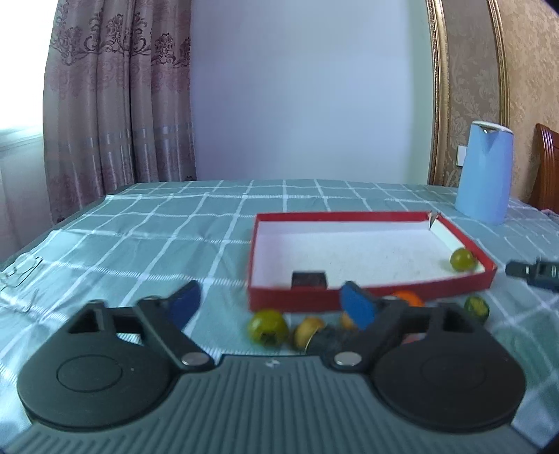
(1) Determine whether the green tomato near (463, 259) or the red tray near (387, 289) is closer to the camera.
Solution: the red tray
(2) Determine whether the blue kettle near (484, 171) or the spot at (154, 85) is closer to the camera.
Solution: the blue kettle near (484, 171)
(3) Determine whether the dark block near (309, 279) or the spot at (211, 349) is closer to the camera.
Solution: the spot at (211, 349)
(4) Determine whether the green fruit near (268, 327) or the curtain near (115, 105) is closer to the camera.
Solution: the green fruit
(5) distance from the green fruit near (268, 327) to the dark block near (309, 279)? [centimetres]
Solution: 6.6 cm
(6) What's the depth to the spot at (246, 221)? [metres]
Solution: 0.450 m
